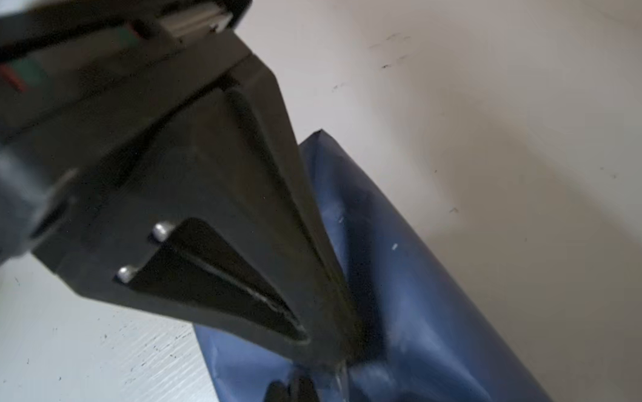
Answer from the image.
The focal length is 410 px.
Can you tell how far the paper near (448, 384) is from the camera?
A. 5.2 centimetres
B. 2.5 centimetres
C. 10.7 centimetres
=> C
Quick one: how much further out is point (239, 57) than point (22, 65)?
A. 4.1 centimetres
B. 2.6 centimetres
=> A
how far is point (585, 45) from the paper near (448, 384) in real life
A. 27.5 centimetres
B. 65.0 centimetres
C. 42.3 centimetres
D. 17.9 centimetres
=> A
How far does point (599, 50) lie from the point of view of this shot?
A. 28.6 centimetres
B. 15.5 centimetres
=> A
